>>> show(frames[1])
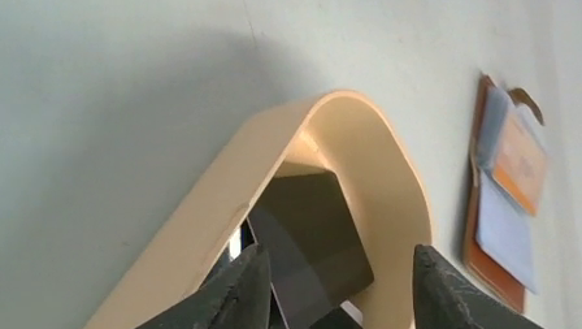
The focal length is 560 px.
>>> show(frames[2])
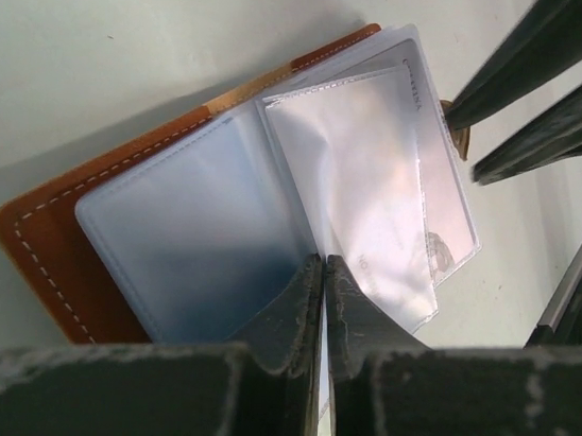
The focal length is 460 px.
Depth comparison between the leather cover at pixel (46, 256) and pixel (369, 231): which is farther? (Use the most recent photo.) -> Pixel (369, 231)
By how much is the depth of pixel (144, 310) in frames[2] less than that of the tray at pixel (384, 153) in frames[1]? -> 14 centimeters
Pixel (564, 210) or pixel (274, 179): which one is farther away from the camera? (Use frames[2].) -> Pixel (564, 210)
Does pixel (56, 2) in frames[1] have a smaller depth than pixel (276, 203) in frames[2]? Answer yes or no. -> No
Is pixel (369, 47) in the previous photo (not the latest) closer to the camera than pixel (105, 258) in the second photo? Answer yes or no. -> No
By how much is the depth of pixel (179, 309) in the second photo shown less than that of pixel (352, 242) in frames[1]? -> 13 centimeters
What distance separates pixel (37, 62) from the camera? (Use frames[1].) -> Around 17 centimeters
